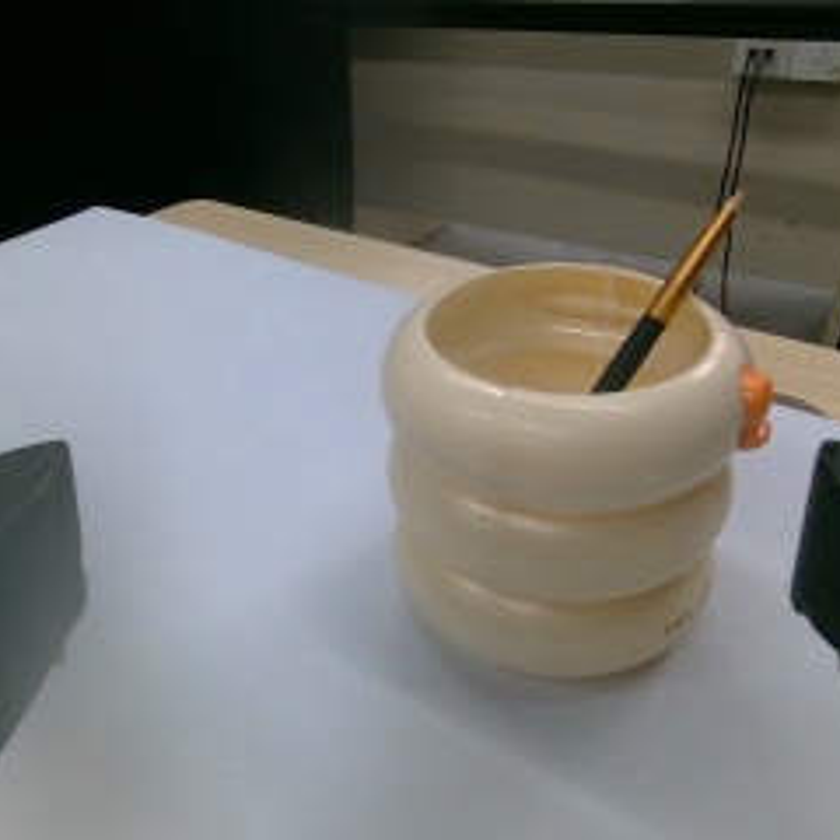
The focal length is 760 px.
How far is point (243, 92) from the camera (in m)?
1.16
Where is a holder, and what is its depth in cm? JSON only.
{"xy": [565, 474], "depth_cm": 18.0}
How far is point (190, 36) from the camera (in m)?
1.04
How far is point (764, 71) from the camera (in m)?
1.21
